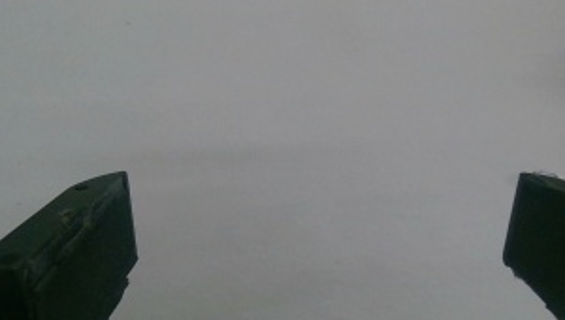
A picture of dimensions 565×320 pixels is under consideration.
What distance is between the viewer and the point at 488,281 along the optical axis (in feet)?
0.489

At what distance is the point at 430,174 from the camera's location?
0.181 meters

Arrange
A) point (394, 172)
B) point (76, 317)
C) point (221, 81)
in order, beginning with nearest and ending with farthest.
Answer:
1. point (76, 317)
2. point (394, 172)
3. point (221, 81)

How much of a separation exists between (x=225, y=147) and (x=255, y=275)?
2.33 inches

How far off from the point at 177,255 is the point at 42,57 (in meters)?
0.126

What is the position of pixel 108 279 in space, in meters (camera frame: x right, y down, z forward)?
(-0.034, 0.024, 0.078)

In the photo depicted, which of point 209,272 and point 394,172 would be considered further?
point 394,172

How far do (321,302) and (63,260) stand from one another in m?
0.091

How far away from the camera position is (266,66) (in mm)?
213

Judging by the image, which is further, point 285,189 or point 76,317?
point 285,189

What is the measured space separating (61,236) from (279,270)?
3.42 inches

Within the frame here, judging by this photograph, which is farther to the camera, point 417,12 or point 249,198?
point 417,12

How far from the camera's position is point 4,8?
21.5 cm

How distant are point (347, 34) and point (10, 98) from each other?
0.582 ft

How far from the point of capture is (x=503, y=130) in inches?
8.19

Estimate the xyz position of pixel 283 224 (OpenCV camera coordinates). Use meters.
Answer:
(0.000, 0.024, 0.152)

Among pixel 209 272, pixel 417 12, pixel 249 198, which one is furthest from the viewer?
pixel 417 12

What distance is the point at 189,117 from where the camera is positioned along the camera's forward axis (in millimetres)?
181

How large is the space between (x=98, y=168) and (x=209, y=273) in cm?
6.2

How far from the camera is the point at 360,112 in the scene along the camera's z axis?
7.91 inches

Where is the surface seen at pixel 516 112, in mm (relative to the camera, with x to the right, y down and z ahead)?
(125, -25, 220)

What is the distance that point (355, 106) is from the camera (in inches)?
8.00

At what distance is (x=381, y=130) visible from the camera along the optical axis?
194 millimetres
